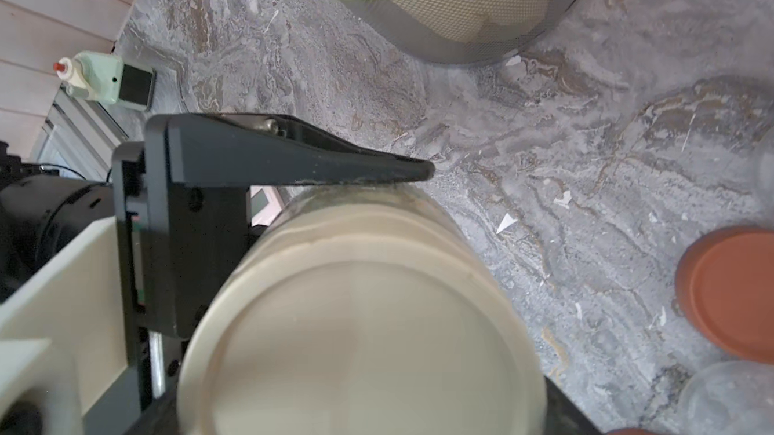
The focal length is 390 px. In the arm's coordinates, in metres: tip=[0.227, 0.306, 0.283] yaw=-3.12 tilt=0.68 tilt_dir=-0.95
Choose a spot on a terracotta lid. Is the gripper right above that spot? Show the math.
Terracotta lid: at (763, 292)
Where the gripper would land: (492, 265)
Gap right in the picture ≈ 0.172 m
Gap up in the picture ≈ -0.004 m
Picture right, in the arm's axes = (cos(yaw), sin(yaw)) = (cos(-3.12), sin(-3.12)) = (-1.000, -0.022)
Picture up, in the arm's axes = (-sin(yaw), cos(yaw)) = (0.022, -1.000)
Move = gap right × picture right + gap up × picture up = 0.172 × (-1.000, -0.022) + (-0.004) × (0.022, -1.000) = (-0.172, 0.000) m
Goal = tip + move = (0.227, 0.306) + (-0.172, 0.000) = (0.055, 0.306) m
Length of the move = √((-0.172)² + 0.000²) = 0.172 m
Lined up (within 0.02 m)? 0.172 ≥ 0.02, so no
